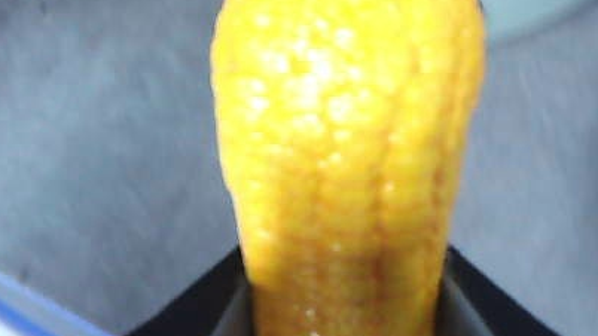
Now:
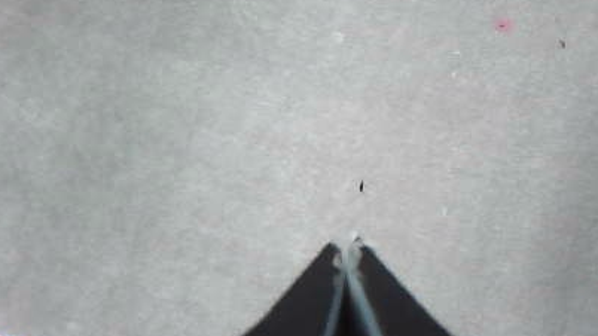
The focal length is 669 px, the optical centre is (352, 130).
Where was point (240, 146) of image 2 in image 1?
[523, 251]
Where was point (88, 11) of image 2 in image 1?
hidden
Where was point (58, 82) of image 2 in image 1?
hidden
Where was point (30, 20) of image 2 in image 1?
hidden
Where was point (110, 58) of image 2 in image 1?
hidden
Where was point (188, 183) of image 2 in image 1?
hidden
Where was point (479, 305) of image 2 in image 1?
out of view
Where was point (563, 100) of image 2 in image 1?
out of view
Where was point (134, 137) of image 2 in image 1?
hidden
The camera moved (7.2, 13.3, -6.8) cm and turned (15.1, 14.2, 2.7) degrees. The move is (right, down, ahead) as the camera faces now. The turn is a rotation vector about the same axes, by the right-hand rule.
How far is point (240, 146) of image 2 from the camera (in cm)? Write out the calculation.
In image 1: (523, 251)
Lens distortion: small
With the camera's turn undone = (523, 251) rotated by (-15.1, -14.2, -2.7) degrees = (370, 435)
Disparity in y = 435 - 146 = 289 px
Pixels from centre = 435 - 130 = 305 px
Depth = (focal length · move down - pixels from centre · move ahead) / disparity = (669 · 13.3 - 305 · (-6.8)) / 289 = (8897.7 - (-2074)) / 289 = 10971.7 / 289 = 38.0 cm
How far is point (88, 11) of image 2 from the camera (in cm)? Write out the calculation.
In image 1: hidden, so can't triangulate
Estimated depth ≈ 41.9 cm
